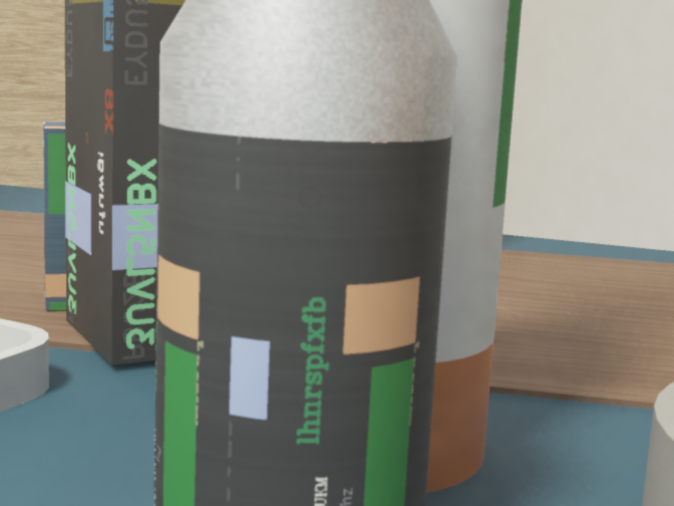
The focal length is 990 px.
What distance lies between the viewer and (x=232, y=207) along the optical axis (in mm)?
205

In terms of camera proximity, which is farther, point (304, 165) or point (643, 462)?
point (643, 462)

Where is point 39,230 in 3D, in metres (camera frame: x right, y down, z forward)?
(-0.195, -0.015, 0.645)

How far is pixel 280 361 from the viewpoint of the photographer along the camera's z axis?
20.9 cm

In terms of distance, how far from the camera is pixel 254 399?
0.694 ft

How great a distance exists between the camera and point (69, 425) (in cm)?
32.8

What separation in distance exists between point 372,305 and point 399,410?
0.089 ft

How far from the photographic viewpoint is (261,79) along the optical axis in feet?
0.65

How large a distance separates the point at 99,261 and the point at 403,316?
0.20 m

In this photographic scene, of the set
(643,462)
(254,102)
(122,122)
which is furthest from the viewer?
(122,122)

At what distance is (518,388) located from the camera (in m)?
0.38

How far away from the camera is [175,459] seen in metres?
0.23

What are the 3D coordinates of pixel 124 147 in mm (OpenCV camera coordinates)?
(-79, -39, 367)

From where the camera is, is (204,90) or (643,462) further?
(643,462)

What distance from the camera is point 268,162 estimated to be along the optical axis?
201 mm

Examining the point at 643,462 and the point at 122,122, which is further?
the point at 122,122

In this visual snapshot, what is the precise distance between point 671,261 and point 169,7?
1.380ft

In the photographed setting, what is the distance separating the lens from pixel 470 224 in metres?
0.28

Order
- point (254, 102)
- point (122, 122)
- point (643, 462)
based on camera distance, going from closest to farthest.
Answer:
point (254, 102) → point (643, 462) → point (122, 122)

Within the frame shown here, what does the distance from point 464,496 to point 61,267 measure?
238 millimetres

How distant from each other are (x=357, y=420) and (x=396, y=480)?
0.82 inches

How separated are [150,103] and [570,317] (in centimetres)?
23.9

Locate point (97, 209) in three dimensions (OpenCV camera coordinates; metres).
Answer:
(-0.094, -0.017, 0.386)
